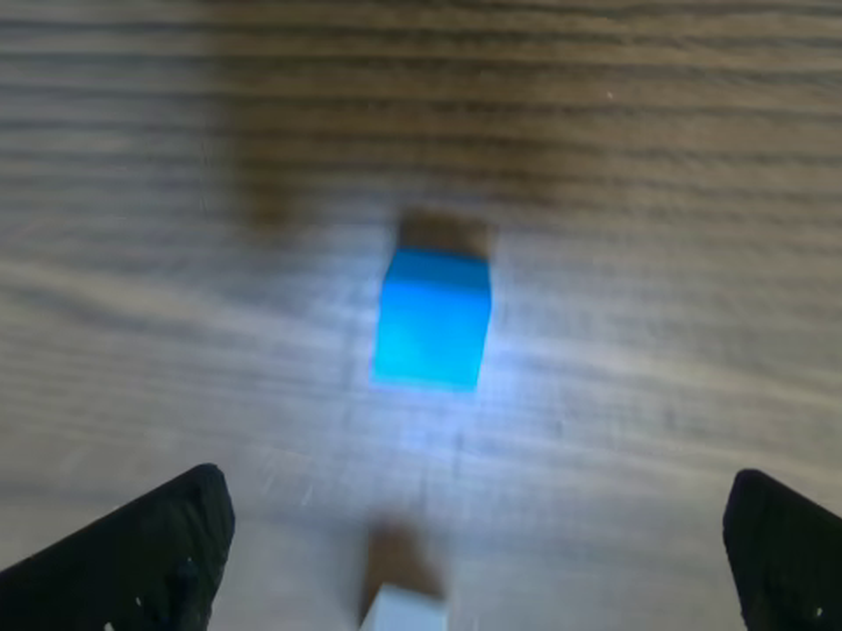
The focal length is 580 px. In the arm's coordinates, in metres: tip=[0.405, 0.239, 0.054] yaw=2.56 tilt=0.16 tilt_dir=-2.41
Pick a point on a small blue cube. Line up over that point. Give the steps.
Small blue cube: pixel (434, 316)
Where the gripper would land: (474, 380)
Offset right in the picture ≈ -0.010 m
Offset up in the picture ≈ 0.016 m
Picture right, in the arm's axes = (cos(yaw), sin(yaw)) = (cos(2.56), sin(2.56)) = (-0.836, 0.549)
Picture up, in the arm's axes = (-sin(yaw), cos(yaw)) = (-0.549, -0.836)
Move = offset right × picture right + offset up × picture up = -0.010 × (-0.836, 0.549) + 0.016 × (-0.549, -0.836) = (0.000, -0.019) m
Target = tip + move = (0.405, 0.239) + (0.000, -0.019) = (0.405, 0.220) m
Distance to move = √(0.000² + (-0.019)²) = 0.019 m
Lined up before the move (within 0.02 m)? 0.019 < 0.02, so yes
